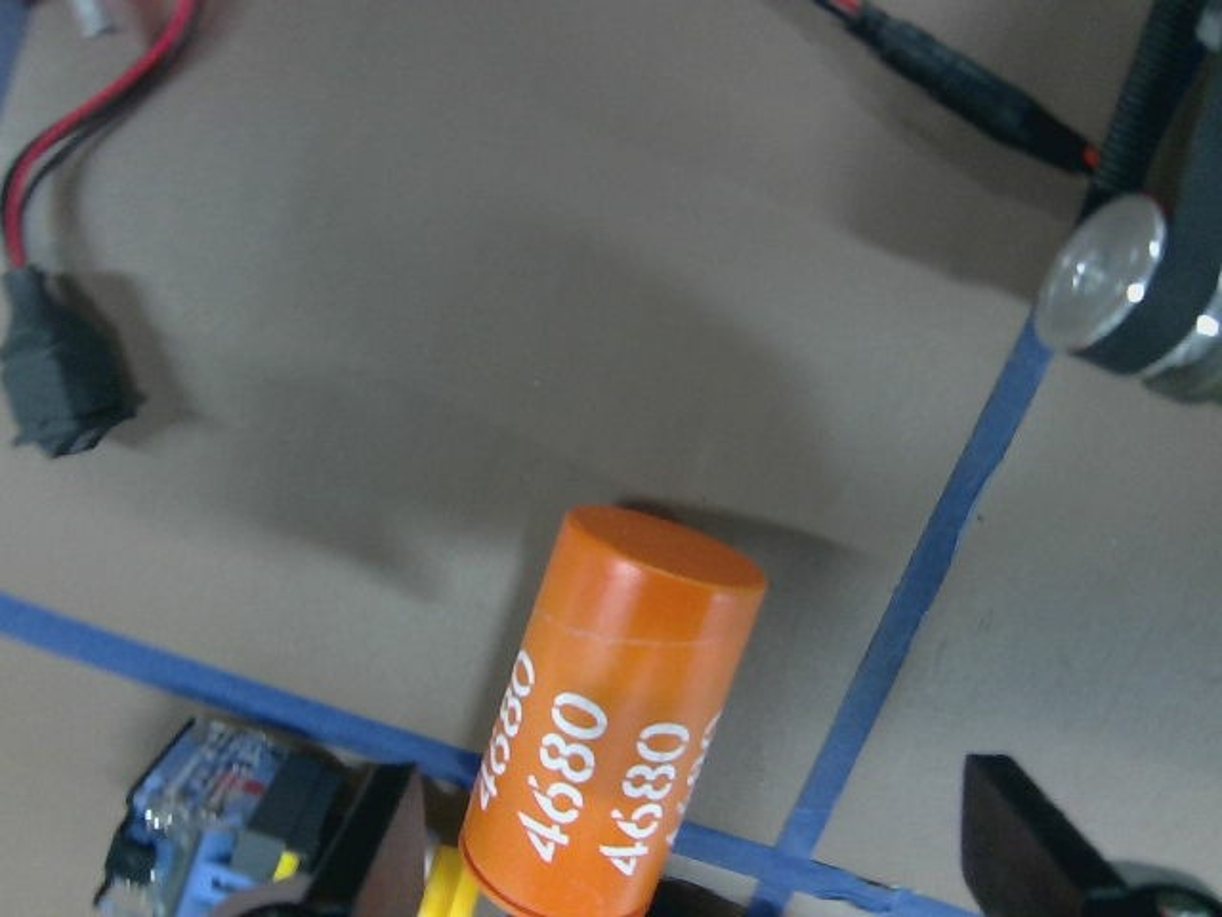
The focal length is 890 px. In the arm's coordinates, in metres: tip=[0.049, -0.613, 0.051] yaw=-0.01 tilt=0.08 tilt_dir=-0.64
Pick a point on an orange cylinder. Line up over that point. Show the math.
Orange cylinder: at (646, 606)
Where the gripper would land: (670, 721)
Offset right in the picture ≈ -0.005 m
Offset up in the picture ≈ 0.025 m
Picture right, in the arm's axes = (cos(yaw), sin(yaw)) = (cos(-0.01), sin(-0.01)) = (1.000, -0.010)
Picture up, in the arm's axes = (-sin(yaw), cos(yaw)) = (0.010, 1.000)
Move = offset right × picture right + offset up × picture up = -0.005 × (1.000, -0.010) + 0.025 × (0.010, 1.000) = (-0.005, 0.025) m
Goal = tip + move = (0.049, -0.613) + (-0.005, 0.025) = (0.044, -0.588) m
Length of the move = √((-0.005)² + 0.025²) = 0.025 m
Lined up to begin with (within 0.02 m)? 0.025 ≥ 0.02, so no
